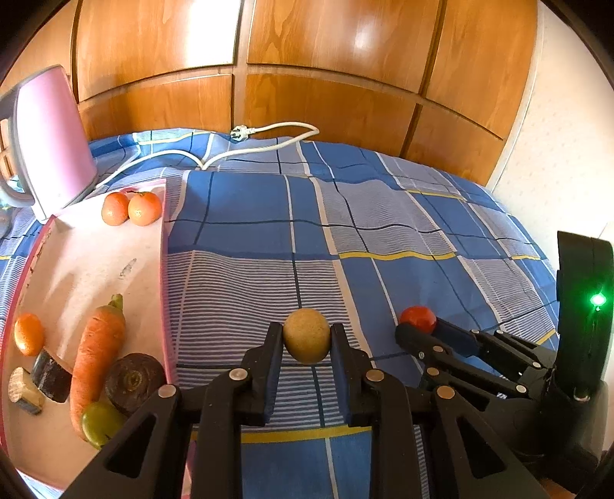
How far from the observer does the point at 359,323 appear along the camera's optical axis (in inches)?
7.08

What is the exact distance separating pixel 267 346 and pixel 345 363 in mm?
35

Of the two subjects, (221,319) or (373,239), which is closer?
(221,319)

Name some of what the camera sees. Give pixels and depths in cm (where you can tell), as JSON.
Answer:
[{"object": "dark purple beetroot", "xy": [134, 378], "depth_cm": 9.8}, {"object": "grey handle", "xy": [17, 153]}, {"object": "plug", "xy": [239, 133], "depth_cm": 38.9}, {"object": "small green fruit", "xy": [101, 422]}, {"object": "long orange carrot", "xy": [96, 353]}, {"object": "shallow pink rectangular tray", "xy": [96, 269]}]

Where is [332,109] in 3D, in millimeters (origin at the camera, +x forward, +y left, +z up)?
(395, -55, 317)

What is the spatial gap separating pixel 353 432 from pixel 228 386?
97mm

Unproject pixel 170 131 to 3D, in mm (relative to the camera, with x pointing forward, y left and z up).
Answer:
(353, 263, 268)

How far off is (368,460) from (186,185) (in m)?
0.33

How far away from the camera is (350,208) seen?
11.47 inches

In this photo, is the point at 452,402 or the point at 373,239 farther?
the point at 373,239

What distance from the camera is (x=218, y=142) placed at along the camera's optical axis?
0.36m

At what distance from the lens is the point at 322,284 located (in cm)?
20.4

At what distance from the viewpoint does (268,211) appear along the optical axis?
258 mm

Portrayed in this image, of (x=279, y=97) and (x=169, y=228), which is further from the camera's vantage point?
(x=279, y=97)

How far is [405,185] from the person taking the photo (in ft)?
1.22

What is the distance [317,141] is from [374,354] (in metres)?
0.41

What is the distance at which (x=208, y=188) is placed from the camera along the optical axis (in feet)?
0.85

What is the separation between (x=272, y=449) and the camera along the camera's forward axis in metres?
0.11
